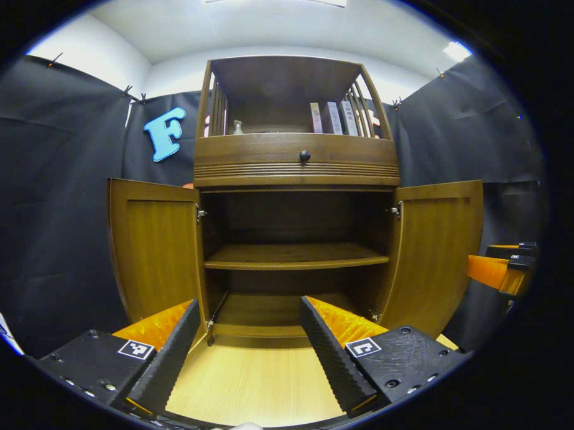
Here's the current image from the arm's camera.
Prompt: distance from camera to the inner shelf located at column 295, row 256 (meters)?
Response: 0.577

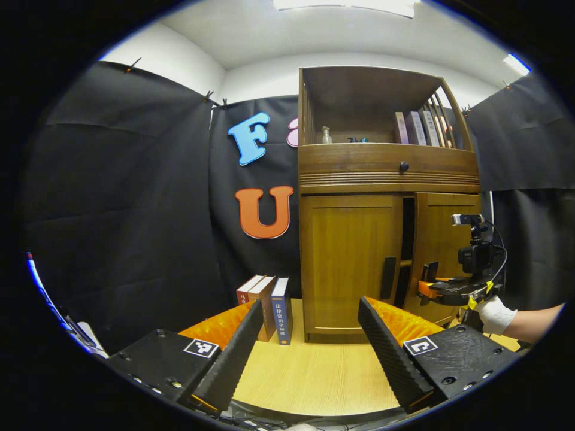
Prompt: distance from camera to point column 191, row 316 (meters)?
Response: 0.793

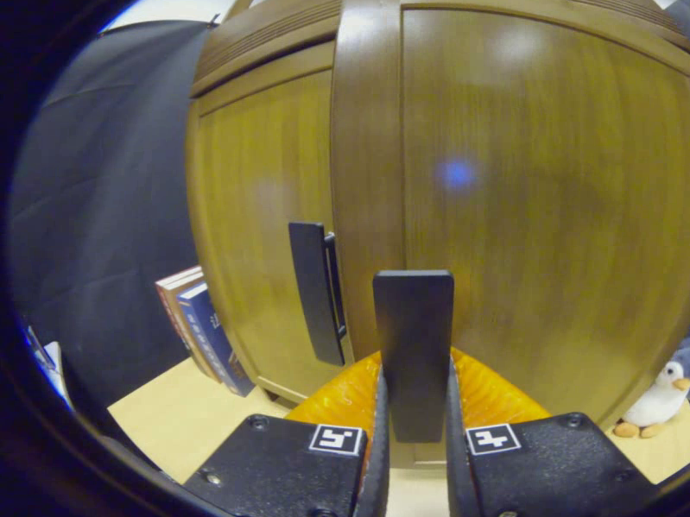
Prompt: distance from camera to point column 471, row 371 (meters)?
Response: 0.108

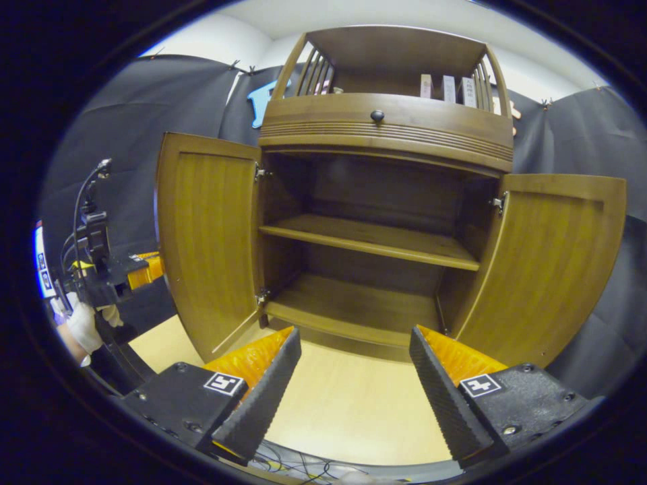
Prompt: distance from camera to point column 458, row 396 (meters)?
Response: 0.050

